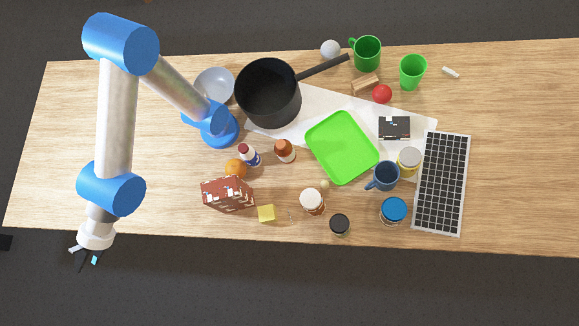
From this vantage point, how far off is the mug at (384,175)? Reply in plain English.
From the viewpoint of this photo, the mug at (384,175) is 111.6 centimeters away.
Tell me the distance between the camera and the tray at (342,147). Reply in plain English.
From where the picture was taken, the tray at (342,147) is about 116.6 centimeters away.
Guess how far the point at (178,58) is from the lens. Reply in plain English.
The range from the camera to the point at (178,58) is 138.0 centimeters.
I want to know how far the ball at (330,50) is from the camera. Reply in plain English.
The depth of the ball at (330,50) is 120.5 centimeters.
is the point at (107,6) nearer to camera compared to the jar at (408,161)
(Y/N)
N.
